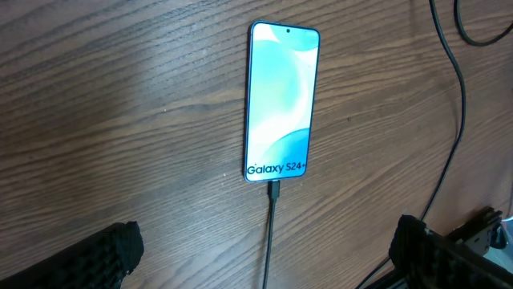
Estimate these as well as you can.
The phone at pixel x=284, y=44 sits 24.9cm from the camera.
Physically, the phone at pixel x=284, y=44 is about 15.7cm in length.
